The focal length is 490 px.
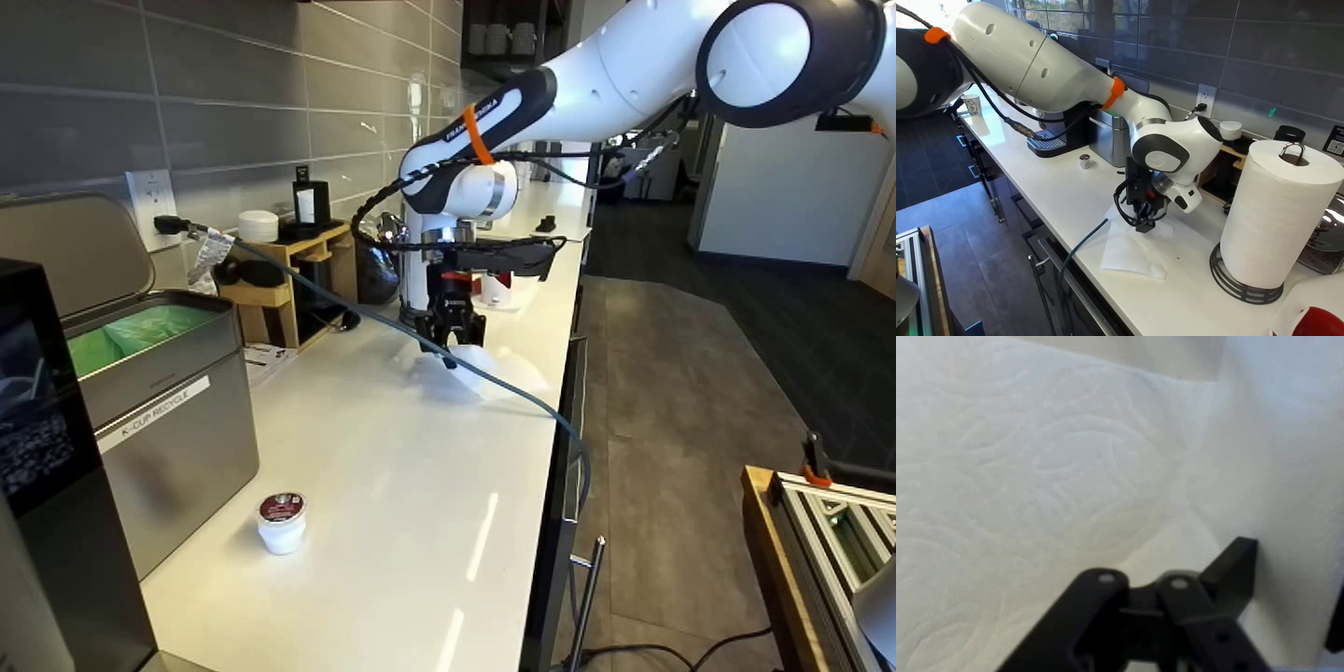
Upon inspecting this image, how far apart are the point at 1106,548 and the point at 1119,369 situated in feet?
0.225

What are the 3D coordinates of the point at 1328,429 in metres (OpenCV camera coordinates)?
(0.055, -0.020, 0.124)

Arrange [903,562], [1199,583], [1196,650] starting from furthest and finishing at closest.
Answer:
[903,562] > [1199,583] > [1196,650]

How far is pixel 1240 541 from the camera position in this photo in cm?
15.5

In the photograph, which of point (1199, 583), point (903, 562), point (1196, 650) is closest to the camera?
point (1196, 650)

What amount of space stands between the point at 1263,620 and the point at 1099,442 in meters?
0.087

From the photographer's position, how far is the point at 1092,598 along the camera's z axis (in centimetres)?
11.9

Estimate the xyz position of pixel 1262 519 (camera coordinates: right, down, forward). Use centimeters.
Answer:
(4.6, 0.5, 15.1)

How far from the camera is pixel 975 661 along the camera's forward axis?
17.8 cm

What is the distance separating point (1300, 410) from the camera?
132mm

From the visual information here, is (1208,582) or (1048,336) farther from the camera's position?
(1048,336)

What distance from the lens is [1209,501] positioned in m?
0.177

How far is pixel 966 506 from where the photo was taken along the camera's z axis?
0.180 metres

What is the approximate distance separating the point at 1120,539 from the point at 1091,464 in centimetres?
3.1

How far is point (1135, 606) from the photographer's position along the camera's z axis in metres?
0.124

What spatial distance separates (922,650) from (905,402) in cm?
8.7

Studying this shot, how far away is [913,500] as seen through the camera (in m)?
0.176

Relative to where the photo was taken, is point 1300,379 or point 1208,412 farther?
point 1208,412

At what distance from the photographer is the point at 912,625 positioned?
175 mm

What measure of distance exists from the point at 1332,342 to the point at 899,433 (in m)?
0.144

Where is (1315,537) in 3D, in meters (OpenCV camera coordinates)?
(0.055, 0.010, 0.131)

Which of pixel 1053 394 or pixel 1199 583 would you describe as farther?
pixel 1053 394

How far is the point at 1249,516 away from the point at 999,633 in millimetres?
99
